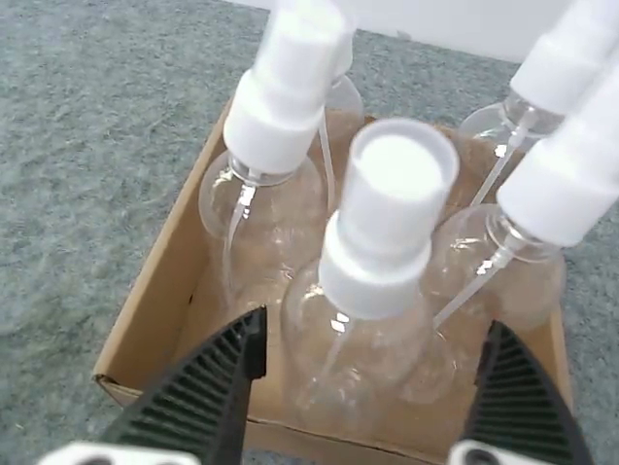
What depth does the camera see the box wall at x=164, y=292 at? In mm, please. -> 183 mm
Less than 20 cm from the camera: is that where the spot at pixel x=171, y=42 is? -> Nope
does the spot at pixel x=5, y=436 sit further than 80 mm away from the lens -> Yep
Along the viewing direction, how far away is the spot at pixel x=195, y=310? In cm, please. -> 21.4 cm
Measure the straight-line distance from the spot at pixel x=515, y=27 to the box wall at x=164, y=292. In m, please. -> 0.340 m
